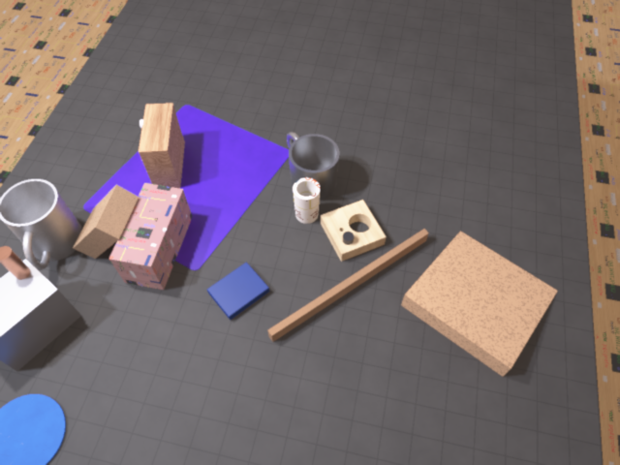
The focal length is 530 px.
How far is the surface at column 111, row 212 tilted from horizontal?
About 40°
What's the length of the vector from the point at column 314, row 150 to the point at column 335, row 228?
About 5.3 inches
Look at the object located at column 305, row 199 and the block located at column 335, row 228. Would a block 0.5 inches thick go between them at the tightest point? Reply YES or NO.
NO
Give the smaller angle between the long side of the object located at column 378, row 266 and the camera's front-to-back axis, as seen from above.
About 55°
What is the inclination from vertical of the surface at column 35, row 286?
About 90°
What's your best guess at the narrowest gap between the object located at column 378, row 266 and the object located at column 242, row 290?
About 2.0 inches
